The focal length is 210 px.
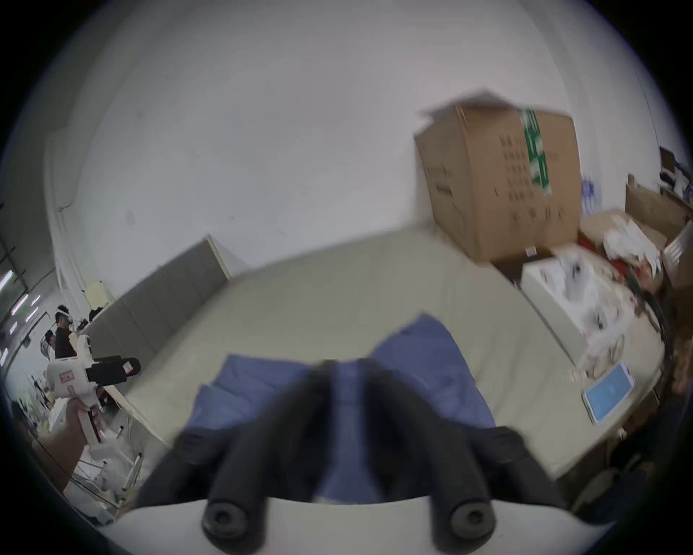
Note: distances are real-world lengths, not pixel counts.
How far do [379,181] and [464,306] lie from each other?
2.803 ft

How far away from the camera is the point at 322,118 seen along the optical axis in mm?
899

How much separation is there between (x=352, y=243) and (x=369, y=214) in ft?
0.651

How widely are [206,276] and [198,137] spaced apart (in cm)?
99.9

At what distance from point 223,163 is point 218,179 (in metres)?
0.114

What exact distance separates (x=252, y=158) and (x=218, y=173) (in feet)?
0.959

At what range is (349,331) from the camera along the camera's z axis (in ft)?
1.698

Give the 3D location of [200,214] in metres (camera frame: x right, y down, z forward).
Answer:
(-1.099, -0.476, 1.239)

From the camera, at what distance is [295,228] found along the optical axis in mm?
1229

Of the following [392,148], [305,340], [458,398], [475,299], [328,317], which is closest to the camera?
[458,398]

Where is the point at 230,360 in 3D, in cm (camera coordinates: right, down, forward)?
(-36.2, 25.8, 54.2)

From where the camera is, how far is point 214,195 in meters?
1.164

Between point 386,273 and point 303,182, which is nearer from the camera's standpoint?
point 386,273

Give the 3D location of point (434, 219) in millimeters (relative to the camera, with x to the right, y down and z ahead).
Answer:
(510, -336, 1083)

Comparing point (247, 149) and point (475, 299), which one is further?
point (247, 149)

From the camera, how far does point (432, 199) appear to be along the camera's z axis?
1.007 metres

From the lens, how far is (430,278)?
61.2 cm

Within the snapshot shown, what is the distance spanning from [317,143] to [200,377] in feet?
3.951

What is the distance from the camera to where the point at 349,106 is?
852 millimetres

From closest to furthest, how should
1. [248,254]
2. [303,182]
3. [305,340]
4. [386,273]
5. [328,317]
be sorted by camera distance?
1. [305,340]
2. [328,317]
3. [386,273]
4. [303,182]
5. [248,254]

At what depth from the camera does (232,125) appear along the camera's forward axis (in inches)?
36.31

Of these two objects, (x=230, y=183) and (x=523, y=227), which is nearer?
(x=523, y=227)

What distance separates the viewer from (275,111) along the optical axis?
88.1 cm
